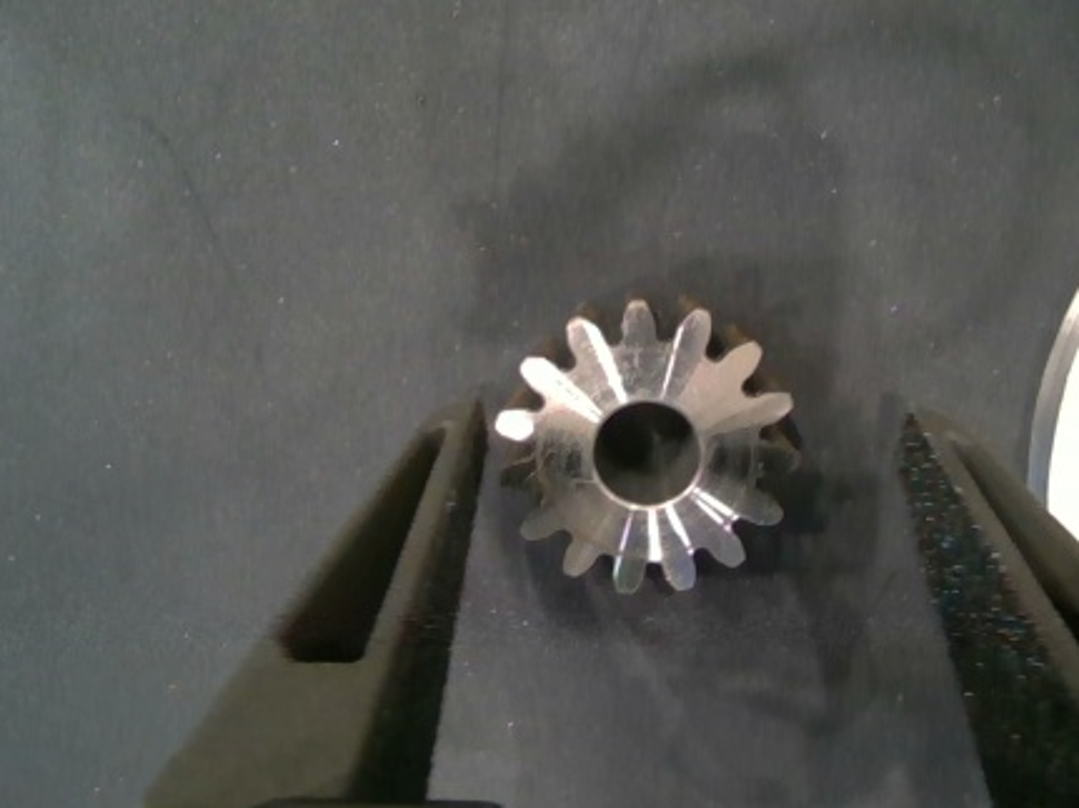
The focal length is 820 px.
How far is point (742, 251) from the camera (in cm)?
13.3
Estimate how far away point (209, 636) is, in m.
0.151
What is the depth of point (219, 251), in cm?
13.3
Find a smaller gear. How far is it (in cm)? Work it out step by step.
Pixel: (654, 454)
Edge pixels: (638, 301), (650, 561)
Apparent size = sqrt((650 - 638)^2 + (561 - 301)^2) = 260 px
True size: about 3.9 cm
Depth = focal length * true size / apparent size = 820 * 3.9 / 260 = 12.3 cm
